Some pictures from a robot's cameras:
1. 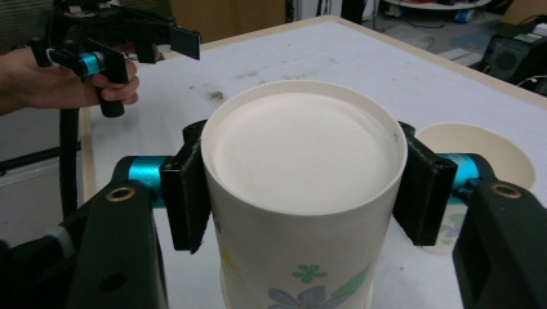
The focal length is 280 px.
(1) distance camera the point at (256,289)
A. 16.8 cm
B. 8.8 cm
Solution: B. 8.8 cm
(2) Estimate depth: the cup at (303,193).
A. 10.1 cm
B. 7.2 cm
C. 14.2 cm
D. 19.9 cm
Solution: B. 7.2 cm
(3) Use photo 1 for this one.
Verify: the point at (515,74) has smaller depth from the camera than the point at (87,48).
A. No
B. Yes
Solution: A. No
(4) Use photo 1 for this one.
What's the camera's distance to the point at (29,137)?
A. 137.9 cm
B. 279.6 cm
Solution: A. 137.9 cm
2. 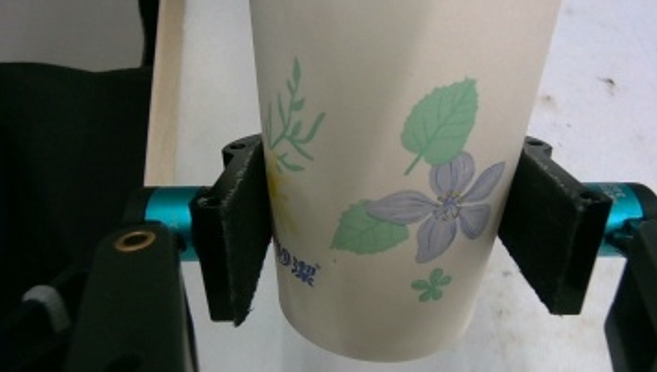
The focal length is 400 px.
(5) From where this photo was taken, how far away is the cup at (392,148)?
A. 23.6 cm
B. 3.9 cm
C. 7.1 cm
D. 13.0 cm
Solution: C. 7.1 cm
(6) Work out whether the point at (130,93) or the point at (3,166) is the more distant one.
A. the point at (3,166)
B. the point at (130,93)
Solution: B. the point at (130,93)
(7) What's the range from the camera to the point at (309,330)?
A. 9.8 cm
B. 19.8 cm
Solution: A. 9.8 cm
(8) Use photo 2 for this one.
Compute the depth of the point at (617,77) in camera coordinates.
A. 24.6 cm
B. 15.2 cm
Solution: A. 24.6 cm
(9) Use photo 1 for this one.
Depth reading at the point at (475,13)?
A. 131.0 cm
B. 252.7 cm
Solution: B. 252.7 cm
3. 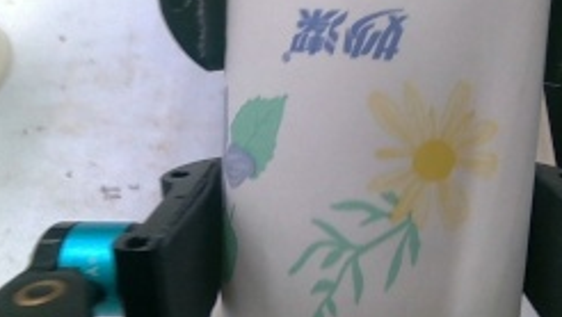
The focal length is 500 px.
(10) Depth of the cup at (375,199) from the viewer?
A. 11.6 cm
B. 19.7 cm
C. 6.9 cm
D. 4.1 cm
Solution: C. 6.9 cm
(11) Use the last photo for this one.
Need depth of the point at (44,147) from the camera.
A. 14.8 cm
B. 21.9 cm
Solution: B. 21.9 cm
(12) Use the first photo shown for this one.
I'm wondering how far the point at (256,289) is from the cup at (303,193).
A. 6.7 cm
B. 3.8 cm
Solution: B. 3.8 cm
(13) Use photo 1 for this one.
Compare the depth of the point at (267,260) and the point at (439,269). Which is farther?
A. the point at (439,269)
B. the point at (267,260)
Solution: A. the point at (439,269)
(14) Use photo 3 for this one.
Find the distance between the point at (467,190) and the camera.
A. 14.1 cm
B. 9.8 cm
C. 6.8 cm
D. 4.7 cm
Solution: C. 6.8 cm
